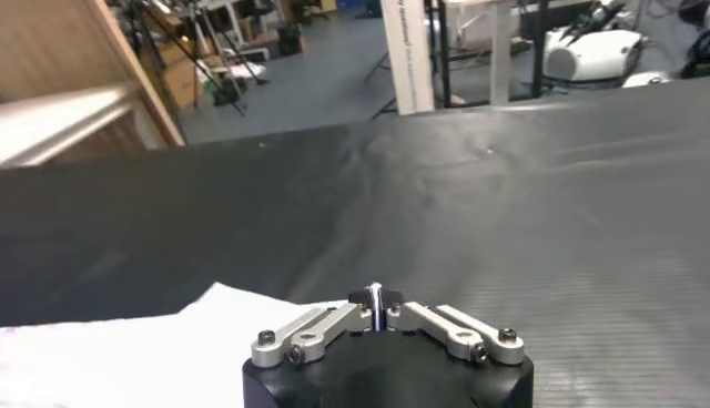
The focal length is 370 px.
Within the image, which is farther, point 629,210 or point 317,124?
point 317,124

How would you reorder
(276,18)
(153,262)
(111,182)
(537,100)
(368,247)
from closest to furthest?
(368,247)
(153,262)
(537,100)
(111,182)
(276,18)

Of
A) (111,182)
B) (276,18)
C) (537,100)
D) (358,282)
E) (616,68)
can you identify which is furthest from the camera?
(276,18)

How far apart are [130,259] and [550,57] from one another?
265.7cm

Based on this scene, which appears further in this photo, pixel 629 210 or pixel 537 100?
pixel 537 100

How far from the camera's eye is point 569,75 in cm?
225.8

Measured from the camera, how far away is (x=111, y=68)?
1366mm

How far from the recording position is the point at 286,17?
246.91 inches

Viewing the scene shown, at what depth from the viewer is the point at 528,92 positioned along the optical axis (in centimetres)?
217.4

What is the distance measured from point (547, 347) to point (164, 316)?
0.840 ft

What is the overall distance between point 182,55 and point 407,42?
130.65 inches

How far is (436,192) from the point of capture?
0.329 metres

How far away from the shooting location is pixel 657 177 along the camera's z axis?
28.7cm

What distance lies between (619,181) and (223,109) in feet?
11.814

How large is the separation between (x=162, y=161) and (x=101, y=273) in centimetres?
22.7

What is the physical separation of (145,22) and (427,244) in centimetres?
346.5

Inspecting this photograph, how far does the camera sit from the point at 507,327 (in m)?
0.211

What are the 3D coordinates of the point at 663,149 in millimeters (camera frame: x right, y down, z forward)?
(266, -53, 313)

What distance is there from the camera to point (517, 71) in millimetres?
2686

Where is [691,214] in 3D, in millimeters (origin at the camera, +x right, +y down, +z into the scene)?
(232, 3, 250)

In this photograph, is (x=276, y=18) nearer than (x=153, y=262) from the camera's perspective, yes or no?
No

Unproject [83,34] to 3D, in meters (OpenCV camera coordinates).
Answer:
(-0.982, -0.628, 1.298)

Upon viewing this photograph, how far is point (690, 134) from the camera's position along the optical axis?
1.055 feet
